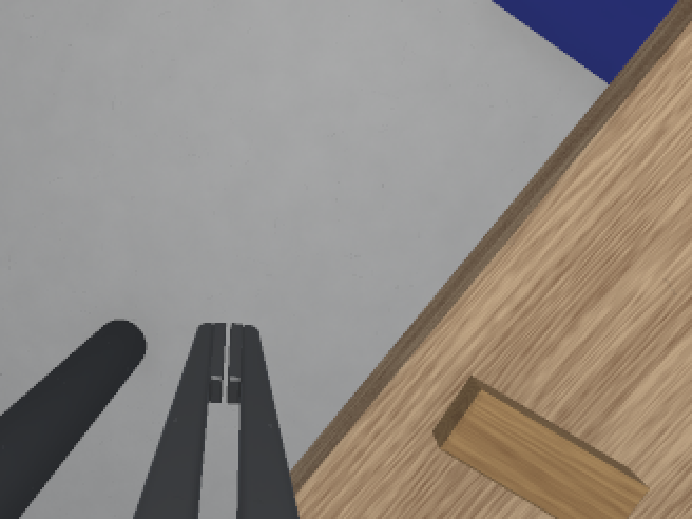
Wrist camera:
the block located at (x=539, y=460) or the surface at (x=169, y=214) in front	the block located at (x=539, y=460)
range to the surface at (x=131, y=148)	882 millimetres
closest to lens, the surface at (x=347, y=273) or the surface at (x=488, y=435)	the surface at (x=488, y=435)
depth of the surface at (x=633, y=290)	249 millimetres
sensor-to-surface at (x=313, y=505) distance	259 millimetres
